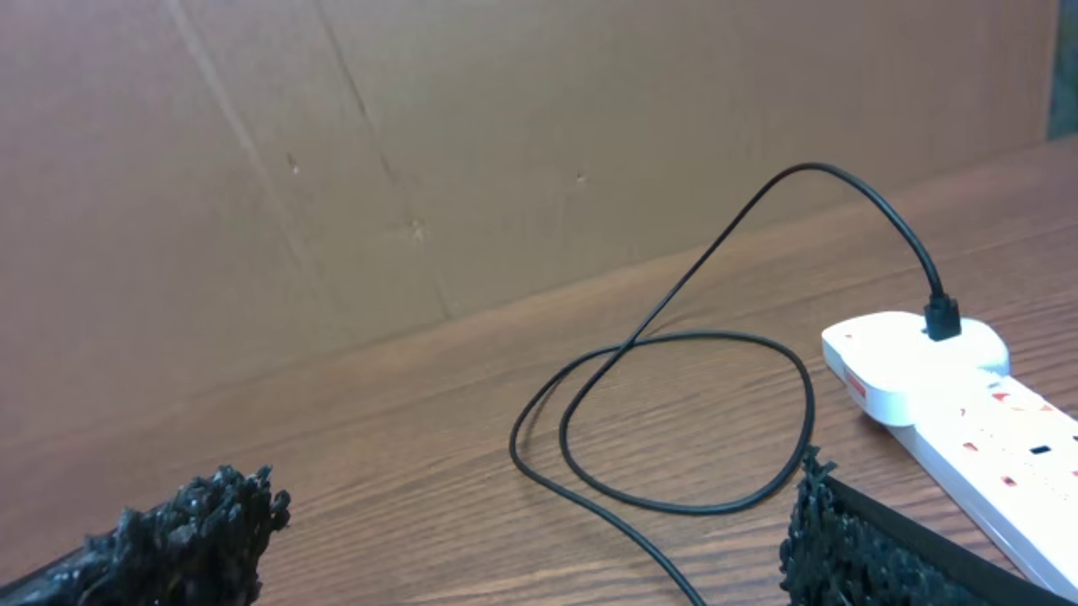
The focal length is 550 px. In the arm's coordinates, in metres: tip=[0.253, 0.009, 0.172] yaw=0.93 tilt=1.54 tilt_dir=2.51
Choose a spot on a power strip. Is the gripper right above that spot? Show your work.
Power strip: pixel (986, 435)
Spot straight below the gripper: below the picture
Gap right in the picture ≈ 0.172 m
Gap up in the picture ≈ 0.134 m
Picture right, in the arm's axes = (cos(yaw), sin(yaw)) = (cos(0.93), sin(0.93)) = (0.598, 0.802)
Picture up, in the arm's axes = (-sin(yaw), cos(yaw)) = (-0.802, 0.598)
Move = gap right × picture right + gap up × picture up = 0.172 × (0.598, 0.802) + 0.134 × (-0.802, 0.598) = (-0.005, 0.218) m
Target = tip + move = (0.253, 0.009) + (-0.005, 0.218) = (0.248, 0.227) m
Length of the move = √((-0.005)² + 0.218²) = 0.218 m
Lined up (within 0.02 m)? 0.218 ≥ 0.02, so no
